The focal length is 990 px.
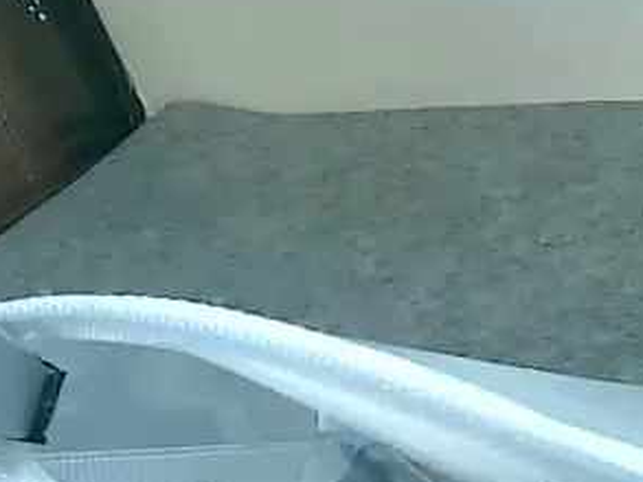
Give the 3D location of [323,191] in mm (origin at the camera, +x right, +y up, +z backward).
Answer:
(1, 26, -535)

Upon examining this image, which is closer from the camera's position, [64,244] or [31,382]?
[31,382]

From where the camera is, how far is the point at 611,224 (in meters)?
0.413

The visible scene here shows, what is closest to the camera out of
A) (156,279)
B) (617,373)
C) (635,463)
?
(635,463)

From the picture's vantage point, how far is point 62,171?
2.393 ft

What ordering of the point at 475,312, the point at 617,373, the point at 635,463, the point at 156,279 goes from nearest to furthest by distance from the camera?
1. the point at 635,463
2. the point at 617,373
3. the point at 475,312
4. the point at 156,279

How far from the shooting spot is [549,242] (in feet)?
1.371

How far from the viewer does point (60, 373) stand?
174 mm

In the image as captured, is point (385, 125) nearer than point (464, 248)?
No

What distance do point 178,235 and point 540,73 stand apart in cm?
21.4

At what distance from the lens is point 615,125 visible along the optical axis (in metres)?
0.478

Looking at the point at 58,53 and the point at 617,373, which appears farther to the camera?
the point at 58,53

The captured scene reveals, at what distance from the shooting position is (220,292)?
48.5 centimetres

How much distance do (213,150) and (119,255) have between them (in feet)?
0.378

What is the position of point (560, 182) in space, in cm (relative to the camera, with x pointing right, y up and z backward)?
(10.8, 2.6, -45.4)

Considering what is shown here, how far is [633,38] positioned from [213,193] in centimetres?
24.5

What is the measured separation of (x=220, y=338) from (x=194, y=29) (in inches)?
22.30

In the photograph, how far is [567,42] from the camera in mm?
512

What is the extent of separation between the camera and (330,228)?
1.635 ft

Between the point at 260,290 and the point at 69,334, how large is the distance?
0.307m

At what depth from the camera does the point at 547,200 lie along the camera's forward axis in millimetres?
445

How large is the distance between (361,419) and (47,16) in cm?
62.3

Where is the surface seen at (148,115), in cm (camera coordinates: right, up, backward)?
(-13.4, 9.7, -77.1)
